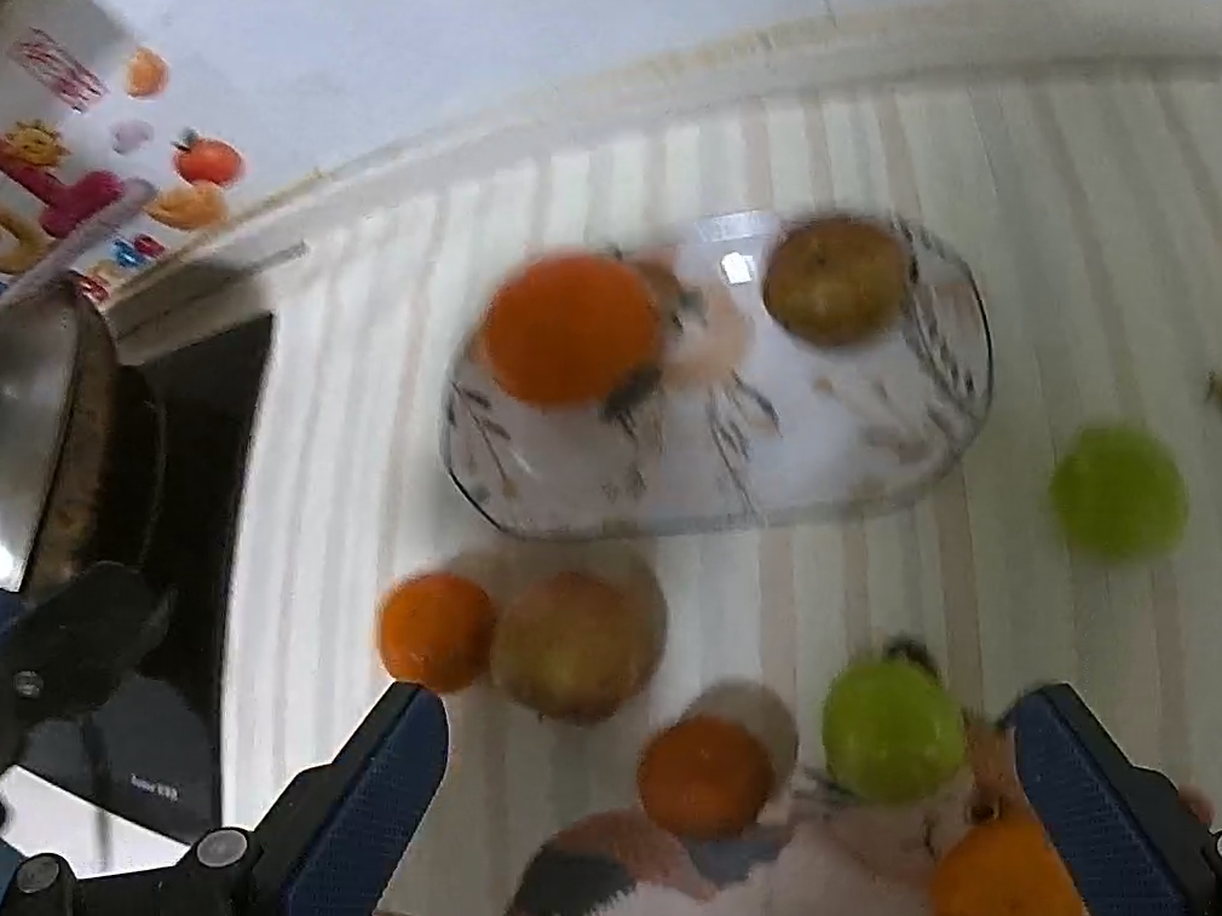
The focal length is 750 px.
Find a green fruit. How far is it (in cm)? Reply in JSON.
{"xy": [891, 722], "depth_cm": 26.3}
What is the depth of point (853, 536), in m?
0.336
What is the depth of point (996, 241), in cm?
36.1
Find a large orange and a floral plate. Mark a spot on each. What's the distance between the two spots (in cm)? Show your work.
Large orange: at (575, 318), depth ≈ 33.4 cm
Floral plate: at (749, 422), depth ≈ 35.8 cm
Difference across the image ≈ 9.3 cm
Depth difference = 35.8 − 33.4 = 2.4 cm
Straight-line distance = √(difference across the image² + depth difference²) = √(9.3² + 2.4²) = 9.6 cm
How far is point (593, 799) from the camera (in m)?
0.329
